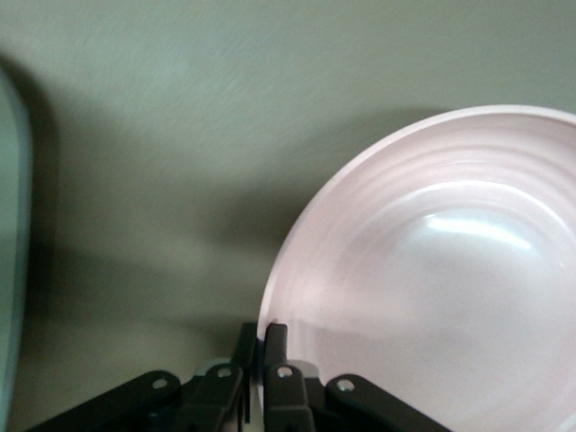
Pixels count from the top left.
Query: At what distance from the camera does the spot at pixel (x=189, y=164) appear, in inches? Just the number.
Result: 6.6
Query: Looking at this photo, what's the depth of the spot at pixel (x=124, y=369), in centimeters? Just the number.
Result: 18.6
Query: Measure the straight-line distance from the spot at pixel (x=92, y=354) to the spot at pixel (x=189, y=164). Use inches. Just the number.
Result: 4.3
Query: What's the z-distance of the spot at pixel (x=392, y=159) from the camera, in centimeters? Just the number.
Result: 15.4
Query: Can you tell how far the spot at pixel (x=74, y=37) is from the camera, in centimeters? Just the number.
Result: 16.0
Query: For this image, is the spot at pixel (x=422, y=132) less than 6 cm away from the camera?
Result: nope
